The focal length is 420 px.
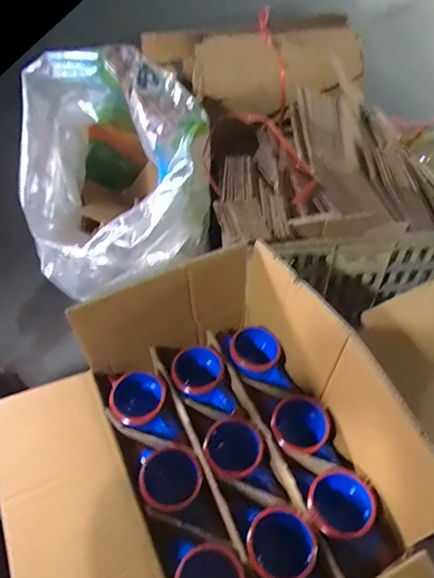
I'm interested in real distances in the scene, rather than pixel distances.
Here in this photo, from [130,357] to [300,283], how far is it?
29.9 centimetres

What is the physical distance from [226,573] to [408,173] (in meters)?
0.61

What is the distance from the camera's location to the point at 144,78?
685 mm

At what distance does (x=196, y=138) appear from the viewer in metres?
0.74

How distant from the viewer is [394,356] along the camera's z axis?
27.88 inches

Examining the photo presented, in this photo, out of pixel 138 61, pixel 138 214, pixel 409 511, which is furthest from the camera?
pixel 138 214

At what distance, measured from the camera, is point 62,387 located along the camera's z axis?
2.040ft

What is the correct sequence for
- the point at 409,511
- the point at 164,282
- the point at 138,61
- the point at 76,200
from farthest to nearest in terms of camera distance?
the point at 76,200, the point at 138,61, the point at 164,282, the point at 409,511

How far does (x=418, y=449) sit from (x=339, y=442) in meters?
0.20

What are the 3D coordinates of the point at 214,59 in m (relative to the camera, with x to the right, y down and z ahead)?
(-0.005, -0.498, 0.920)

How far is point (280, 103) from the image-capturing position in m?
0.99

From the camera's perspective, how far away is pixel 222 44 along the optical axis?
91.3 cm

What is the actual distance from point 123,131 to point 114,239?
0.27 metres

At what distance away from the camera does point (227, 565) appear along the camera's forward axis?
488 millimetres

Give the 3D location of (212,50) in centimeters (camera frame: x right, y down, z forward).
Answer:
(-0.9, -51.4, 91.6)

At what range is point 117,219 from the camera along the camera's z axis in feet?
2.64

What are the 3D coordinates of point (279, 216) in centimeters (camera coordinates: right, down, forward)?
(10.6, -12.3, 72.1)

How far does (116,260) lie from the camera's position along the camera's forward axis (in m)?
0.81

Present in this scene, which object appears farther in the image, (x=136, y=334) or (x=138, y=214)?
(x=138, y=214)

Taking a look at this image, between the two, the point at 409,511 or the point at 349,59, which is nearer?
the point at 409,511

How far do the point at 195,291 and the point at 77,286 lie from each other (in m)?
0.33

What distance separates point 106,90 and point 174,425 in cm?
61.5
